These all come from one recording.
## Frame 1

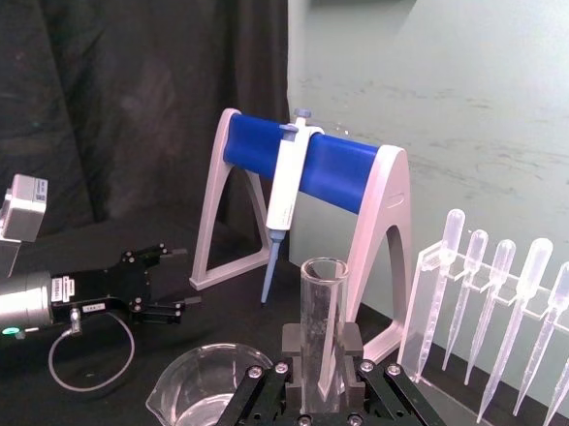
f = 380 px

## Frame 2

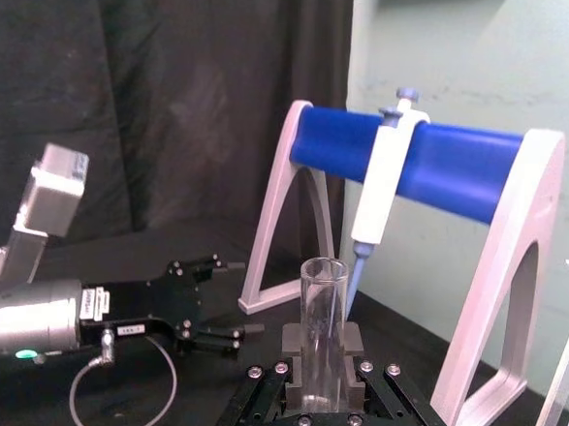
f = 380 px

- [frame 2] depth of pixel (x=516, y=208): 25.9 centimeters
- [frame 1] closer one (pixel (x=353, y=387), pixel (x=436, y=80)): Pixel (x=353, y=387)
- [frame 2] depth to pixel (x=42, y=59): 56.3 centimeters
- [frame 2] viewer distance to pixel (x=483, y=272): 27.2 centimeters
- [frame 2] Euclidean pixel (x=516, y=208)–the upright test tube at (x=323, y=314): 19.3 centimeters
